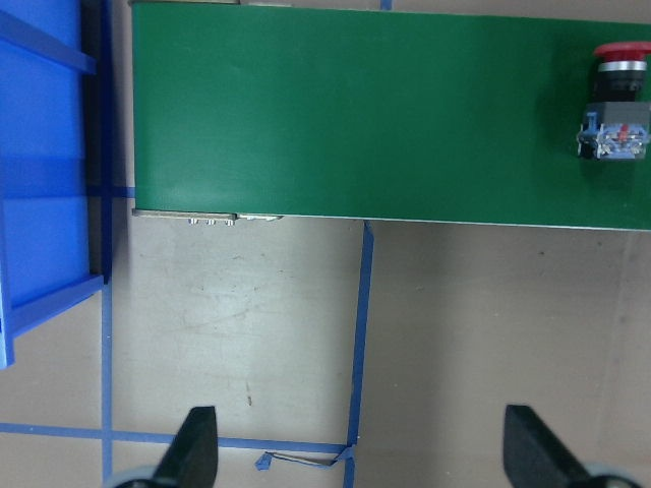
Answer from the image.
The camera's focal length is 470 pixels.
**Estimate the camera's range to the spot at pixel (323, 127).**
0.350 m

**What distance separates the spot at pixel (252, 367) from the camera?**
0.449 m

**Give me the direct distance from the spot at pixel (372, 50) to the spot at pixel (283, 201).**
0.128 m

